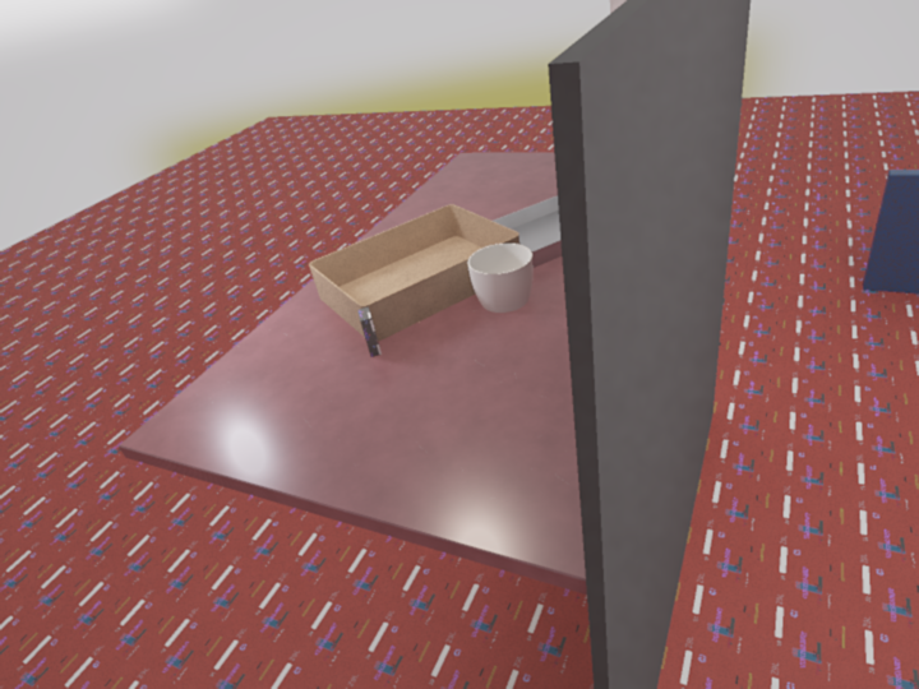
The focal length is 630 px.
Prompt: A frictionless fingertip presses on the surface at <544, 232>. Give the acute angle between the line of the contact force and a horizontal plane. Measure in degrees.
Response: approx. 90 deg

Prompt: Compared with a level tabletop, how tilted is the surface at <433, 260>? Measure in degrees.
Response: approx. 0 deg

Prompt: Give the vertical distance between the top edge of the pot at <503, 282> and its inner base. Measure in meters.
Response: approx. 0.085 metres

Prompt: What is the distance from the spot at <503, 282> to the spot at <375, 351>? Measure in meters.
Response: approx. 0.257 metres

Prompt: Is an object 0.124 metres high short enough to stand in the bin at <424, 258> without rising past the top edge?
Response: no

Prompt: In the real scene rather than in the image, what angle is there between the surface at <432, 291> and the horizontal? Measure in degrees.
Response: approx. 90 deg

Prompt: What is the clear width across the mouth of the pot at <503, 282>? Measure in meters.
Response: approx. 0.114 metres

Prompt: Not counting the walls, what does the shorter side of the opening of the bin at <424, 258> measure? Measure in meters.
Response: approx. 0.251 metres

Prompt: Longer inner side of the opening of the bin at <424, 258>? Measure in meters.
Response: approx. 0.356 metres

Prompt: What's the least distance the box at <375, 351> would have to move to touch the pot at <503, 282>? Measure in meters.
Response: approx. 0.197 metres

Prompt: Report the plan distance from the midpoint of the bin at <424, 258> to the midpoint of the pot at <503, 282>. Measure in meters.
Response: approx. 0.206 metres

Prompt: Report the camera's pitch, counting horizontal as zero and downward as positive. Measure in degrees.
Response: approx. 34 deg

